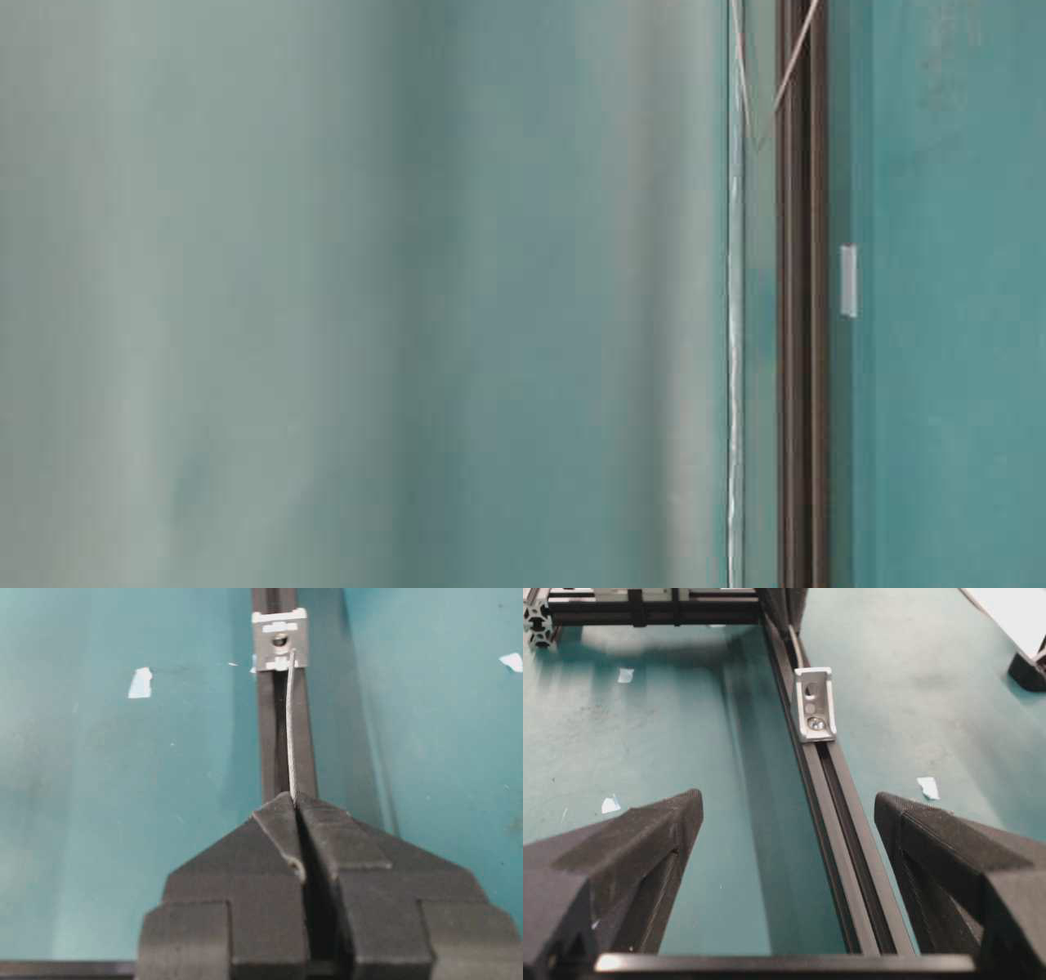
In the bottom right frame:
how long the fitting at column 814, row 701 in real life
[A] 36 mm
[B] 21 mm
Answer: A
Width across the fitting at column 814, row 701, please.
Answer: 20 mm
